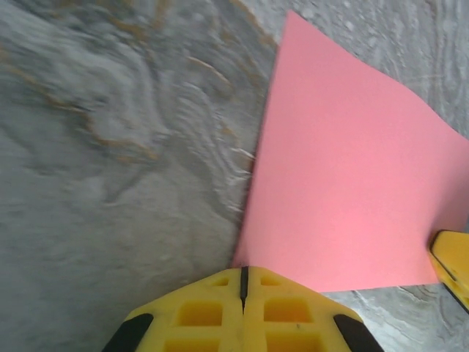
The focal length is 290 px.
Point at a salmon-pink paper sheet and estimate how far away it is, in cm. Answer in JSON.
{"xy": [362, 171], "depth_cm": 12.4}
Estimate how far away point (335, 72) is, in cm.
10.8
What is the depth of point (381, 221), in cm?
13.8
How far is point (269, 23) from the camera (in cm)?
8.9
